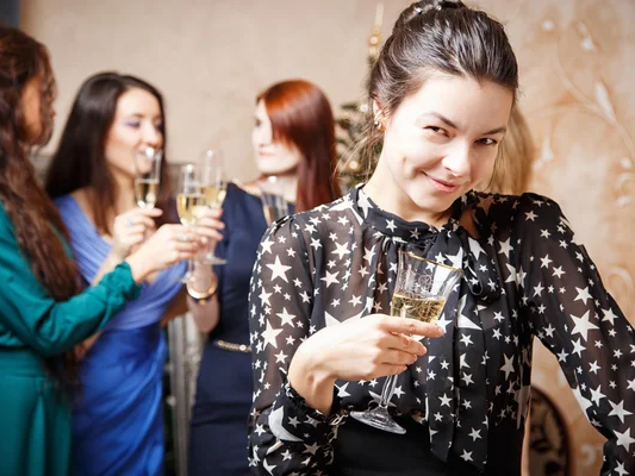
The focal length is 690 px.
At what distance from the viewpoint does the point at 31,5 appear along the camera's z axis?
3442 mm

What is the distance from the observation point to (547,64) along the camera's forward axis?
2689mm

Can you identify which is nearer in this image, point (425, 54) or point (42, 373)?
point (425, 54)

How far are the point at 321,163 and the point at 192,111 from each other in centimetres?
137

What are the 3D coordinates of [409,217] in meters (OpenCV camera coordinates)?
(0.17, -0.04, 1.29)

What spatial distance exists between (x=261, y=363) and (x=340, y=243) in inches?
10.3

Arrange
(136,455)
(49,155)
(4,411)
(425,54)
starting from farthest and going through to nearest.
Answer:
(49,155), (136,455), (4,411), (425,54)

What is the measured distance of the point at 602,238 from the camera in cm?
264

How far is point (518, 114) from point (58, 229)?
1570 millimetres

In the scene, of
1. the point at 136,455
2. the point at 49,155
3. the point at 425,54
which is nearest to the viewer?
the point at 425,54

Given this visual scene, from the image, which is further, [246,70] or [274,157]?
[246,70]

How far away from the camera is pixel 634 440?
3.63 ft

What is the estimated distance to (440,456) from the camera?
1172 mm

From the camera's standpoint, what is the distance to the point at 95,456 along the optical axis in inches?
95.1

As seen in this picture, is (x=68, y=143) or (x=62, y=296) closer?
(x=62, y=296)

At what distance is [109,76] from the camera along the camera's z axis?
8.60 feet

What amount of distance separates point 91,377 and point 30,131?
0.85 metres

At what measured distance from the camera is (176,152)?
12.0ft

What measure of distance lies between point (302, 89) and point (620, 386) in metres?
1.75

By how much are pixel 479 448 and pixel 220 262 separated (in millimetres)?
1226

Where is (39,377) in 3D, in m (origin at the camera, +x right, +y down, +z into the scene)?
(-0.84, 0.42, 2.11)

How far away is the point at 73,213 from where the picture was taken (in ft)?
8.27

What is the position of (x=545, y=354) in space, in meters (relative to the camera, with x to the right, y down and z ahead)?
(0.91, 0.46, 2.75)
